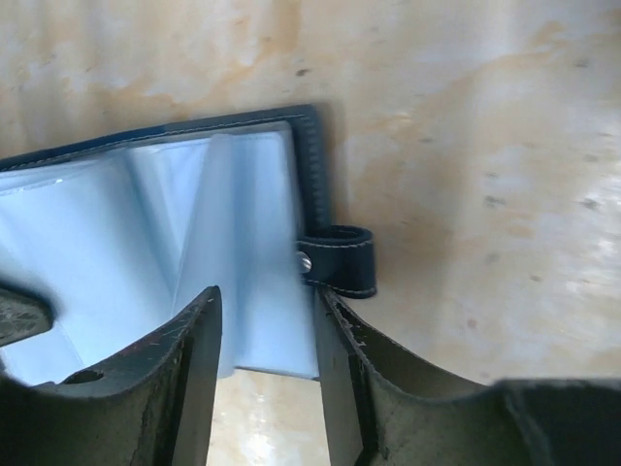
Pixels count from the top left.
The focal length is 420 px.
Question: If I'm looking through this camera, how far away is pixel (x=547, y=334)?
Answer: 13.4 cm, roughly.

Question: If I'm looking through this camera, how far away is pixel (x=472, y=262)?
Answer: 13.7 cm, roughly.

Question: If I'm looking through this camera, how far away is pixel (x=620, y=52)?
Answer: 11.1 cm, roughly.

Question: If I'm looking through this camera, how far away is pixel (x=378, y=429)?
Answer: 5.8 cm, roughly.

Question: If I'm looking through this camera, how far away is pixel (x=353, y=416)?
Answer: 7.6 cm, roughly.

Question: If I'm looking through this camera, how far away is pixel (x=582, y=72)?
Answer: 11.5 cm, roughly.

